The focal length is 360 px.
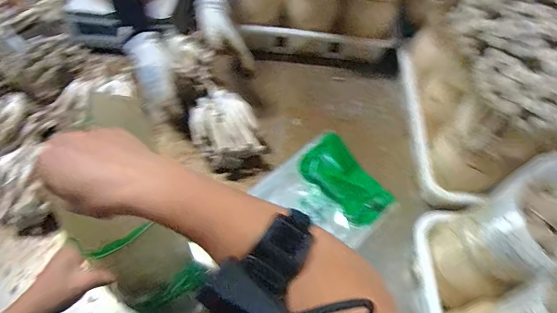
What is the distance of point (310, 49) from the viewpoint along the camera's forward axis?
37.73 inches

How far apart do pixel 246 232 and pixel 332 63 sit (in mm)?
799

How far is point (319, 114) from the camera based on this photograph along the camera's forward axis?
0.88 meters

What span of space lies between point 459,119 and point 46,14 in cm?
103.8

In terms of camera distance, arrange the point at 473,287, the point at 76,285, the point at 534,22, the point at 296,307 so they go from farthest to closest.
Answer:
the point at 534,22
the point at 473,287
the point at 76,285
the point at 296,307

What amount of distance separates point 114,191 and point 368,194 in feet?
1.84

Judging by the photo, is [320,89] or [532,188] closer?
[532,188]

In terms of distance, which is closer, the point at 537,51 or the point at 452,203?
the point at 537,51

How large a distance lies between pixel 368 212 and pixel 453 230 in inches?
7.53

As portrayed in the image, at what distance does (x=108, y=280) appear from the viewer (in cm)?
43.3

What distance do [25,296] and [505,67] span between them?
71.9cm

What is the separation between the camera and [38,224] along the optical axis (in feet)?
2.23

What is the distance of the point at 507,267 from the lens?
445 millimetres

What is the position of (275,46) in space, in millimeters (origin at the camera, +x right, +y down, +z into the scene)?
(-8, -288, 943)

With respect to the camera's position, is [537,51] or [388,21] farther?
[388,21]

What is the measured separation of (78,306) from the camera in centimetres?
60.9

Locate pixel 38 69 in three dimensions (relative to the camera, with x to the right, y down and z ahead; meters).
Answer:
(-0.530, -0.192, 0.797)

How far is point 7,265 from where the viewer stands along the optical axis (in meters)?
0.64

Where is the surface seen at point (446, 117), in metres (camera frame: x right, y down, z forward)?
(0.318, -0.073, 0.684)

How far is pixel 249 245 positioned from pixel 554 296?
13.11 inches

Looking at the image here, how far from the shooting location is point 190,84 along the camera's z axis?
804 mm

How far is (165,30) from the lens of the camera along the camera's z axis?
86.2cm

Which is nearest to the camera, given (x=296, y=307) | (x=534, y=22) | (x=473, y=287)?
(x=296, y=307)
